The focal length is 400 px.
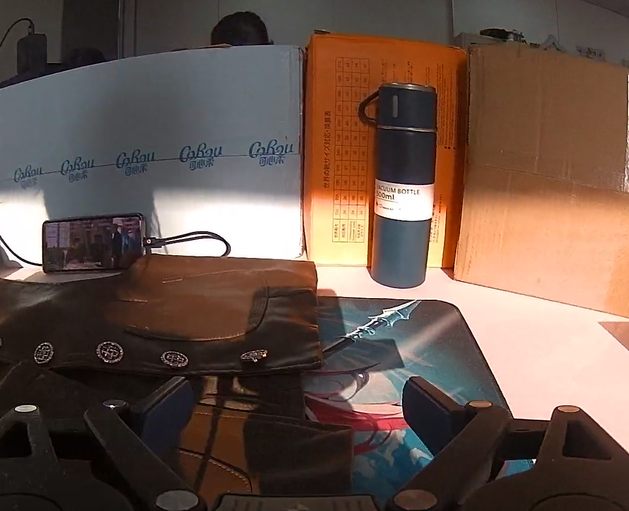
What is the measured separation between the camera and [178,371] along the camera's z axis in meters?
0.271

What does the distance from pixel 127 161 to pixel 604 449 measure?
21.13 inches

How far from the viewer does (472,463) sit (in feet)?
0.214

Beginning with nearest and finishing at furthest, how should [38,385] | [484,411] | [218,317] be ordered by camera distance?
[484,411] < [38,385] < [218,317]

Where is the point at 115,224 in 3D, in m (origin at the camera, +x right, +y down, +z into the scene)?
(-0.260, -0.045, 0.488)

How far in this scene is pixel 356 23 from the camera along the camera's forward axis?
361.2 centimetres

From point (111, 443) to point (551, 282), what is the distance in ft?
1.532

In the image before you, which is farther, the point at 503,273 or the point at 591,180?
the point at 503,273

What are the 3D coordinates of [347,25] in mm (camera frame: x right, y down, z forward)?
(359, -2334, 3628)

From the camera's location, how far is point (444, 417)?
0.102 meters

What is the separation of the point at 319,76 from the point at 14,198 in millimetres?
459

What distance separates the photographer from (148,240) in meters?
0.496

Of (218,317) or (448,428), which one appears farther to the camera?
(218,317)

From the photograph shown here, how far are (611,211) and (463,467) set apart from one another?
0.422 meters

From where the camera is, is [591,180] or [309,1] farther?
[309,1]

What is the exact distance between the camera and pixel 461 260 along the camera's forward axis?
46.0 centimetres

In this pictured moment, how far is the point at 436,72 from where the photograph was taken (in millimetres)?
442

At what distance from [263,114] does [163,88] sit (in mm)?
131

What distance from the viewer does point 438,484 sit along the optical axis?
5.9 centimetres

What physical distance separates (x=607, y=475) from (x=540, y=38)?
463.1cm

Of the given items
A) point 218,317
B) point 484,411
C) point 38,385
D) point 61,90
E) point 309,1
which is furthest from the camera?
point 309,1

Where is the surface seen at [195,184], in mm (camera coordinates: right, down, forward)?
(-150, -92, 493)

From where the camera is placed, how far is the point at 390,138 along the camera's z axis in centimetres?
40.7
